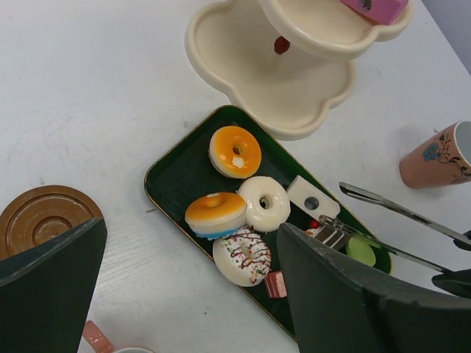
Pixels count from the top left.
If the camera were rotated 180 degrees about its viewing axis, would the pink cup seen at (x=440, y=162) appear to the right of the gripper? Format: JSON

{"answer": "no"}

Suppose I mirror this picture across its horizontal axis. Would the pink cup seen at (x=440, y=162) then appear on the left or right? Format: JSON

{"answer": "right"}

